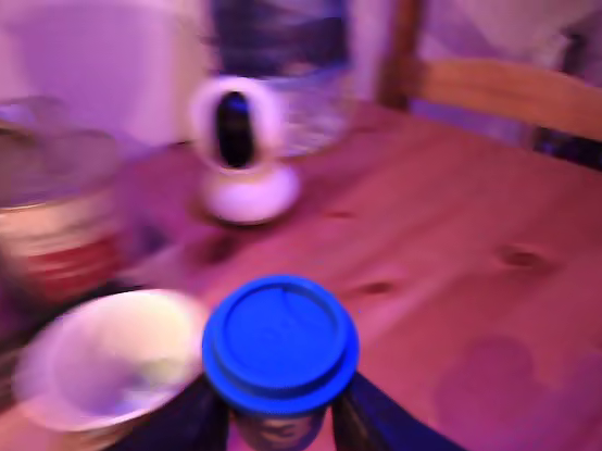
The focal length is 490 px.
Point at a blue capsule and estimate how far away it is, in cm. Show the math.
Pixel: (280, 349)
Edges: (223, 398), (350, 318)
Apparent size = sqrt((350 - 223)^2 + (398 - 318)^2) = 150 px
Physical size ≈ 3.2 cm
Depth = focal length * physical size / apparent size = 490 * 3.2 / 150 = 10.5 cm
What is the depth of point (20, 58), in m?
0.445
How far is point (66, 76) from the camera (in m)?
0.474
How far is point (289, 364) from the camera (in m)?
0.102
